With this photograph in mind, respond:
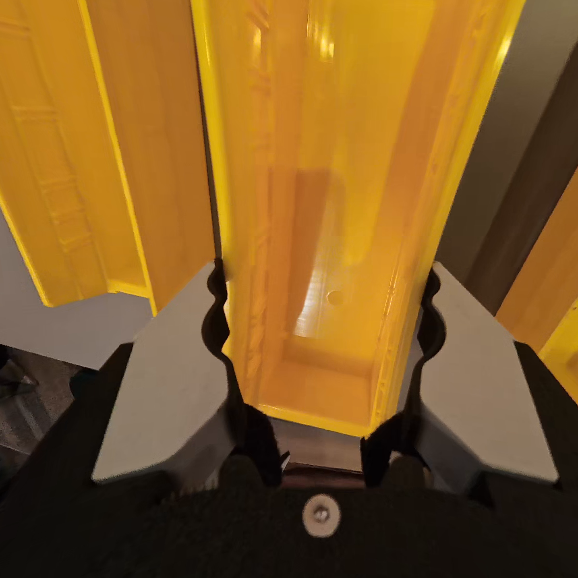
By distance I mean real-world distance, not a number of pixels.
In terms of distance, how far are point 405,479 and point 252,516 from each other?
0.086 ft

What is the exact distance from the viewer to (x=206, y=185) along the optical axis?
0.957ft

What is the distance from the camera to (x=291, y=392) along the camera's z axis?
255 mm

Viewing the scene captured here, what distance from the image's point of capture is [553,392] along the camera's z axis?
66 mm

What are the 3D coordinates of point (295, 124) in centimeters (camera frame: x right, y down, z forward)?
(0.6, -9.5, 19.2)

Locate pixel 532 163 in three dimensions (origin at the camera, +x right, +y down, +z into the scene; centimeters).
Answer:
(16.6, -8.4, 20.1)

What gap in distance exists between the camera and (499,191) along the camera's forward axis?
0.216 m

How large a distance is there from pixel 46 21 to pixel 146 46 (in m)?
0.094

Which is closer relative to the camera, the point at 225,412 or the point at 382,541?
the point at 382,541

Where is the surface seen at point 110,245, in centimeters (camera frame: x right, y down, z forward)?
(-15.7, -3.7, 31.7)

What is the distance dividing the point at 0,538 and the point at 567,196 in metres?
0.285

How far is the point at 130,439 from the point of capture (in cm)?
6.8

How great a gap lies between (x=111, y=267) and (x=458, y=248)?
0.307 m

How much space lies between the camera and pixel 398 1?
0.520 feet

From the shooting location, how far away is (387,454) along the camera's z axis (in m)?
0.180

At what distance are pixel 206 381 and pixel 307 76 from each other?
0.181 metres

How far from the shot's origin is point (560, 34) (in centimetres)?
16.9

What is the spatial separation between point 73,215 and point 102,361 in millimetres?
279

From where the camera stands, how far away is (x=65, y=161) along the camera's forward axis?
0.876ft
